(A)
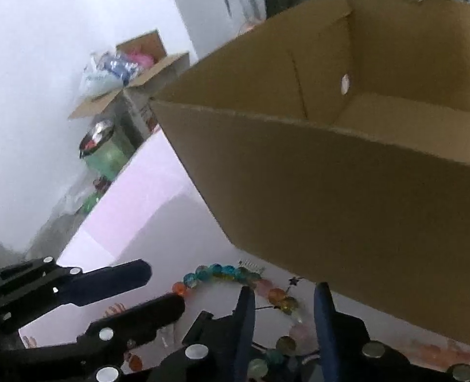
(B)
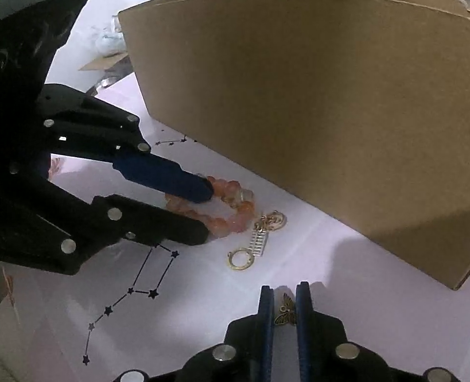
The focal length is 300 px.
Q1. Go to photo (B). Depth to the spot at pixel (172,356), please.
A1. about 11.8 cm

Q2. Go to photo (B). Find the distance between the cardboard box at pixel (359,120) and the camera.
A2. about 10.2 cm

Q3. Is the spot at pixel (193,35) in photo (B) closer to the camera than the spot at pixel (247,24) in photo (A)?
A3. yes

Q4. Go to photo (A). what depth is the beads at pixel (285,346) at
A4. about 13.3 cm

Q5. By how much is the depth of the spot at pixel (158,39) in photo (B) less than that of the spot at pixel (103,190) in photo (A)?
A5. 100.5 cm

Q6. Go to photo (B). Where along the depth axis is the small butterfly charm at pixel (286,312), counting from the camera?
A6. about 12.3 cm

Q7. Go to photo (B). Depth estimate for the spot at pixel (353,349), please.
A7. about 7.0 cm

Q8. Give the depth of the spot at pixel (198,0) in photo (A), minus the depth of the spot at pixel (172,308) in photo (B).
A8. 95.0 cm

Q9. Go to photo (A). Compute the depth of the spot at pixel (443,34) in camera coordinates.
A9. about 18.3 cm

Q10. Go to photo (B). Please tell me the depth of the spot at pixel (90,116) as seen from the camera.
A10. about 16.7 cm

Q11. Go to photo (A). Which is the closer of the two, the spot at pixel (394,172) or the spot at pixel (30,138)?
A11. the spot at pixel (394,172)

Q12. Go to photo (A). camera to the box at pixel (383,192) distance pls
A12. about 7.5 cm

